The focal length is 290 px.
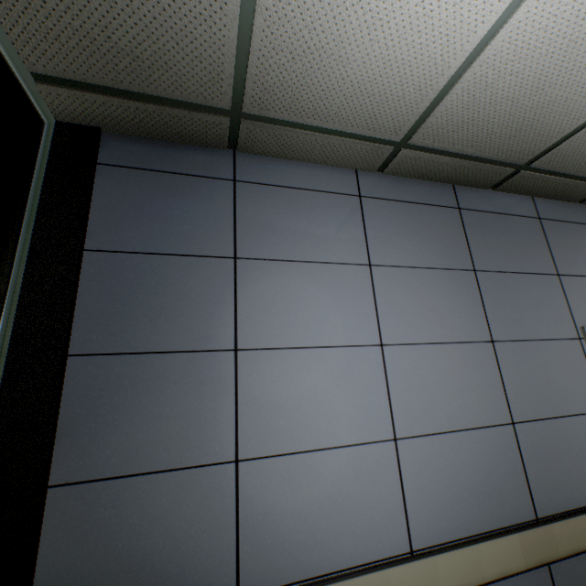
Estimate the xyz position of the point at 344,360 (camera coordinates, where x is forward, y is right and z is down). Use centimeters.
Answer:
(158, 28, 36)

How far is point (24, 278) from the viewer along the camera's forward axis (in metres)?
1.26

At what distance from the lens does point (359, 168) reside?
1.98 metres

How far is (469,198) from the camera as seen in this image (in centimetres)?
222

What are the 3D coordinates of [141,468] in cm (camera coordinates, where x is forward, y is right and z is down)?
(120, -62, 72)

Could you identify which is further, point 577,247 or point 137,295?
point 577,247

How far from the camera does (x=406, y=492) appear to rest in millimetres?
1466

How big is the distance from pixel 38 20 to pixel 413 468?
8.24ft

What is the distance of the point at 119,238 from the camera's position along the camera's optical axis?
144cm

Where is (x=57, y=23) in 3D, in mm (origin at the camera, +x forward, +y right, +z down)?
(1103, -887, -1015)

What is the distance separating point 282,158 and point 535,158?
1742 mm

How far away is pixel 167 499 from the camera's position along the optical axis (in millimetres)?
1193

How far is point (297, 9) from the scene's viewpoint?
3.63 feet

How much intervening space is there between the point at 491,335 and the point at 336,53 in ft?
5.98

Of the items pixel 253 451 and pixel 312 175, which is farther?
pixel 312 175

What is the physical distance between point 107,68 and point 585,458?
11.0 feet

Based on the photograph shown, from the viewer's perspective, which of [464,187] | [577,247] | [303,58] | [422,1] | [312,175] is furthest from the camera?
[577,247]

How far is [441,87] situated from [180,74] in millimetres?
1246

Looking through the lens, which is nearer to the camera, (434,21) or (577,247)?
(434,21)

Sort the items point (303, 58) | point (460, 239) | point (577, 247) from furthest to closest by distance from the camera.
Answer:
point (577, 247) > point (460, 239) > point (303, 58)

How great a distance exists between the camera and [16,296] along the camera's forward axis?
1.21m

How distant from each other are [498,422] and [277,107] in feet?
7.07

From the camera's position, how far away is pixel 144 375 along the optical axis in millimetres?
1298
